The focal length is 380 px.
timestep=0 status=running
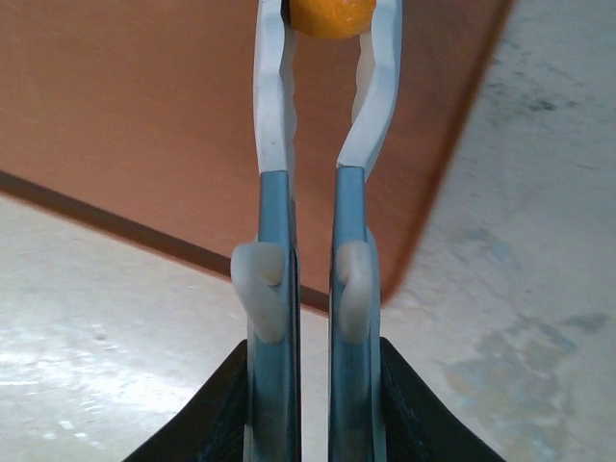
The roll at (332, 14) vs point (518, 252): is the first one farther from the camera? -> No.
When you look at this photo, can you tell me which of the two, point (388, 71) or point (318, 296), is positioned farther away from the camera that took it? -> Point (318, 296).
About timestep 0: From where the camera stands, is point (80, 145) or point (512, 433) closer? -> Point (80, 145).
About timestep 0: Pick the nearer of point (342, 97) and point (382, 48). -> Point (382, 48).
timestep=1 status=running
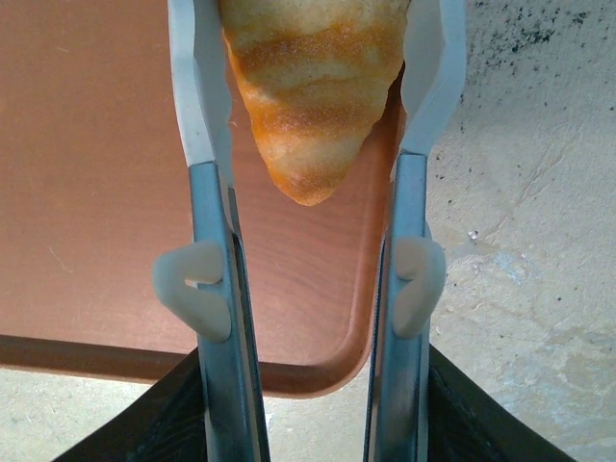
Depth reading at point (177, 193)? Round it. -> Approximately 17 cm.
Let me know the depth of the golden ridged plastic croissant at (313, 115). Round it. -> Approximately 13 cm.
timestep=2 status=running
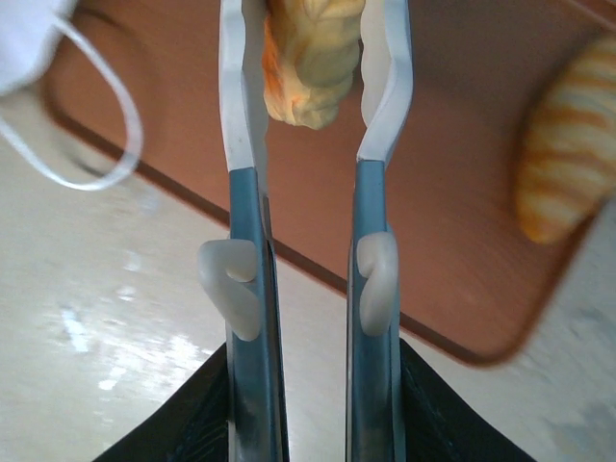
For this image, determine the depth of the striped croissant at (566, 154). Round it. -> Approximately 23 cm.
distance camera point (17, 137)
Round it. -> Approximately 26 cm.
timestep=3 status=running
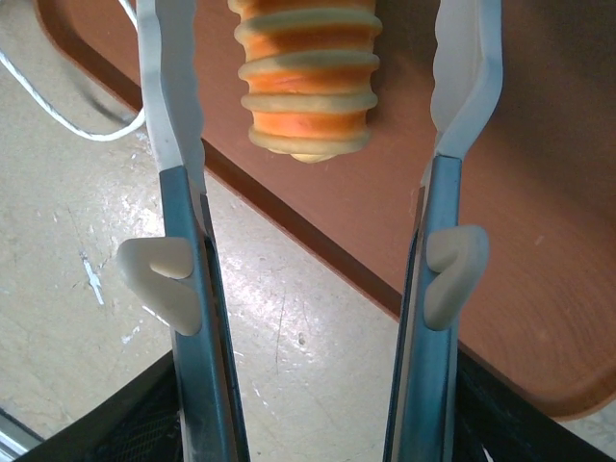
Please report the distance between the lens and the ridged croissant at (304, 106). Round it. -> Approximately 14 cm.
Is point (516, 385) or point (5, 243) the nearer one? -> Point (516, 385).
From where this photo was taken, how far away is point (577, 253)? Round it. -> Approximately 19 cm.
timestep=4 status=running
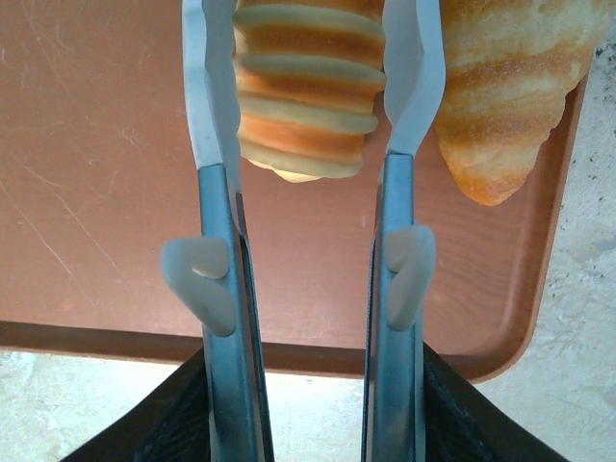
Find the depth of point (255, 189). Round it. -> Approximately 18 cm.
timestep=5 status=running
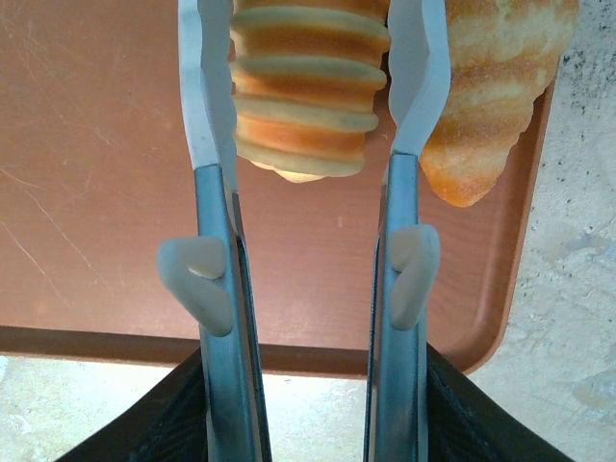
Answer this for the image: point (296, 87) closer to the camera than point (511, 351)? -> Yes.
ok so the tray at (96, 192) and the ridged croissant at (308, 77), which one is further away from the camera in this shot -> The tray.
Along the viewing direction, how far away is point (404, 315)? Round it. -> Approximately 7 cm.
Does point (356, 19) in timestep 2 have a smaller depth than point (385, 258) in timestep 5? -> No.
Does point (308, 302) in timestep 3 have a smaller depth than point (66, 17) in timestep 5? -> No.
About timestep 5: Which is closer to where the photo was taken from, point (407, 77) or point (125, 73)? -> Point (407, 77).
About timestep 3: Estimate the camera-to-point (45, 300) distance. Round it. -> Approximately 26 cm.
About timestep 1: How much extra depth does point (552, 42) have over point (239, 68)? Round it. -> Approximately 3 cm.
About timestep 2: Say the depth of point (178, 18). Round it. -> Approximately 26 cm.
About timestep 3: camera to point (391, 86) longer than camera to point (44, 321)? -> No.
